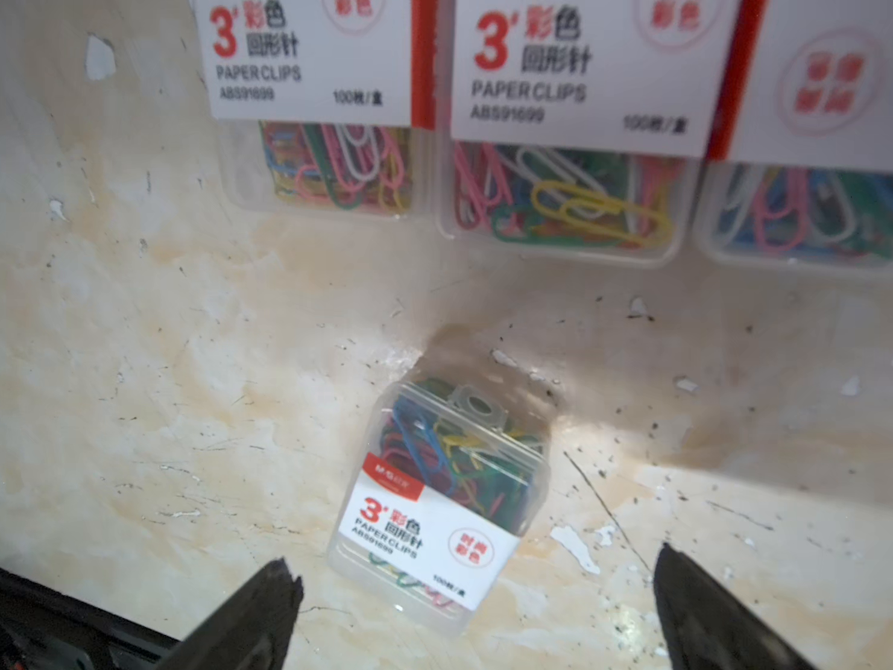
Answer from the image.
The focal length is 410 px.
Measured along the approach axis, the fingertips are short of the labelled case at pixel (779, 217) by 13 millimetres.
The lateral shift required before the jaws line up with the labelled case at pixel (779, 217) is 54 millimetres to the right.
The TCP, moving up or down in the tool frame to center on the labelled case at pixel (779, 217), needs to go 75 millimetres up.
